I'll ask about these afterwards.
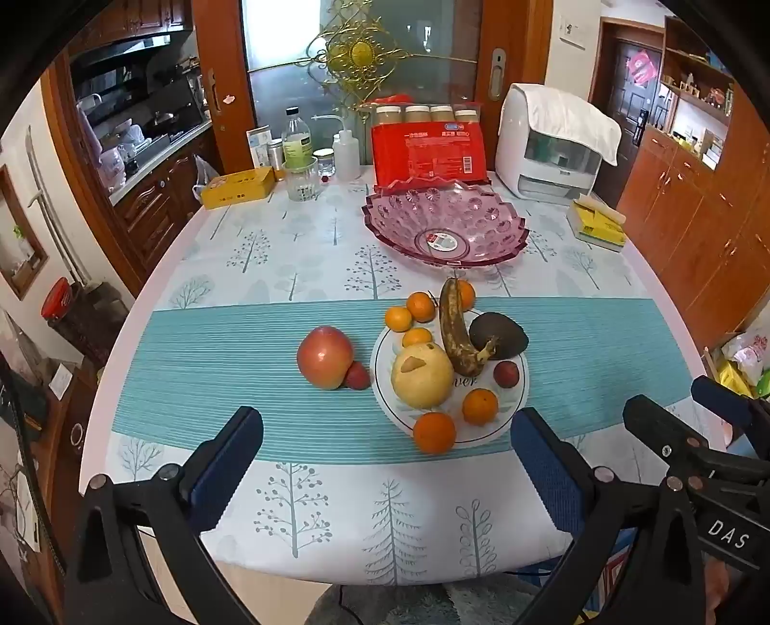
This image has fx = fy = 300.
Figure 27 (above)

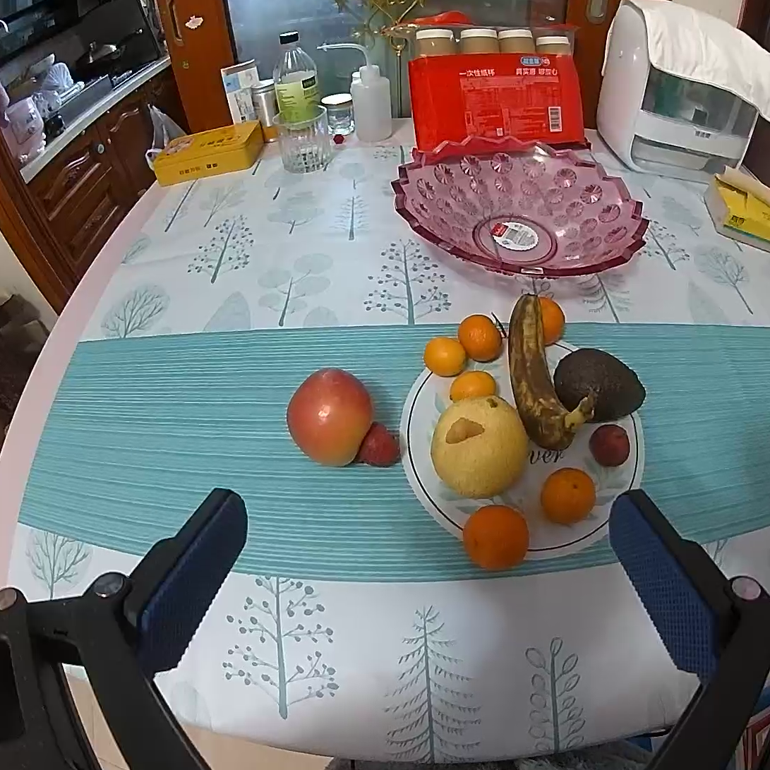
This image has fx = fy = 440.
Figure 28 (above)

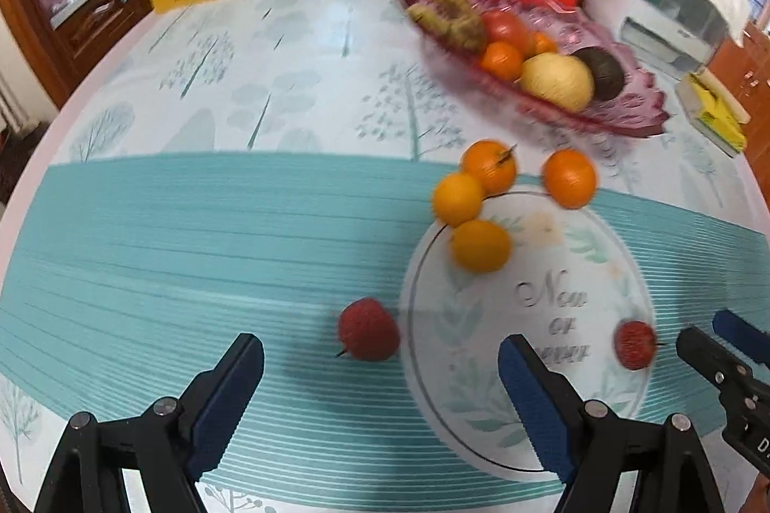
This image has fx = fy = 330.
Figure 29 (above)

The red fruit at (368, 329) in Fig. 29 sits 158 millimetres from the camera.
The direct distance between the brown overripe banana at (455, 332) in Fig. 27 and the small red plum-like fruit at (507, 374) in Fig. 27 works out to 81 millimetres.
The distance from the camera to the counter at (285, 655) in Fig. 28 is 241 millimetres.
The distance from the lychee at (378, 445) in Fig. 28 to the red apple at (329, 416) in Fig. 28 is 44 millimetres.
